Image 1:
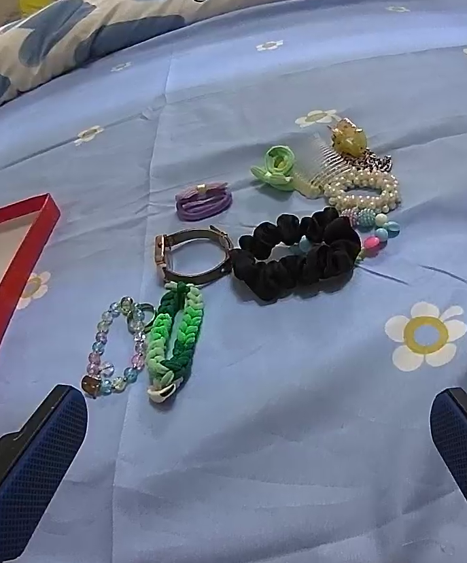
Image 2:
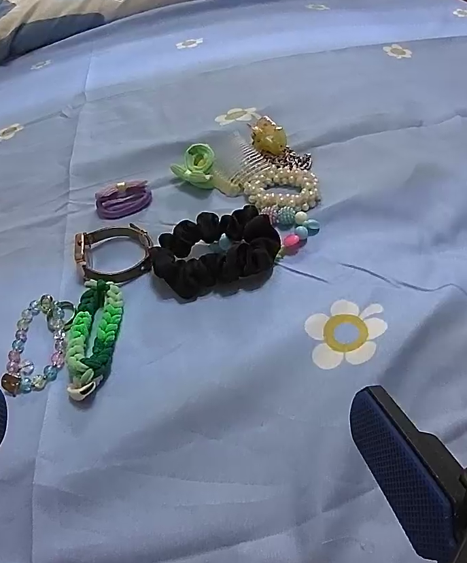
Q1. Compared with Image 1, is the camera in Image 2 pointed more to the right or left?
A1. right

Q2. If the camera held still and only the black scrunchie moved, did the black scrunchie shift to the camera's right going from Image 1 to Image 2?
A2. no

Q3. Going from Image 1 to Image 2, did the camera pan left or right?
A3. right

